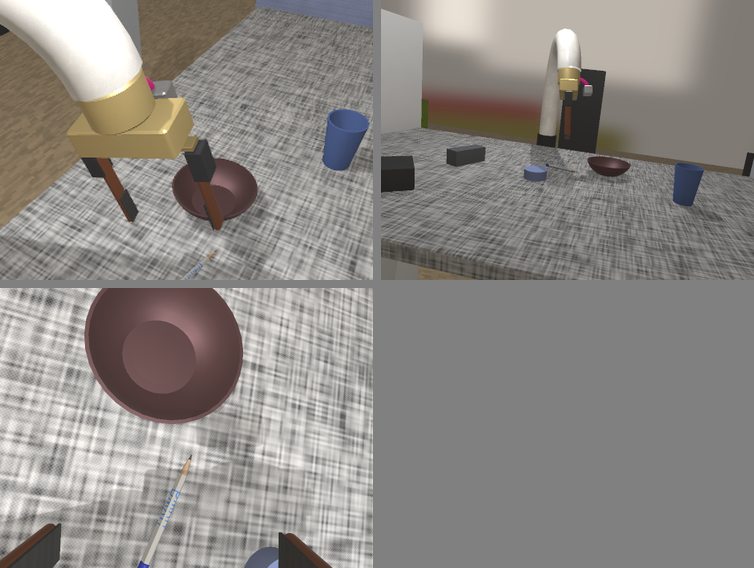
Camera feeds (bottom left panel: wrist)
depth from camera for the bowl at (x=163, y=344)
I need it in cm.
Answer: 23.5 cm.
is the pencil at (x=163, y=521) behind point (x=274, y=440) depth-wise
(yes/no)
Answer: No.
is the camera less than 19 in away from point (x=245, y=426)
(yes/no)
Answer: Yes.
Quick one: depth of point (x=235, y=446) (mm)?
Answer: 257 mm.
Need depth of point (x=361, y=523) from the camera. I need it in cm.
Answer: 30.0 cm.
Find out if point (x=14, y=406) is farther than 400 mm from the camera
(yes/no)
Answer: No.
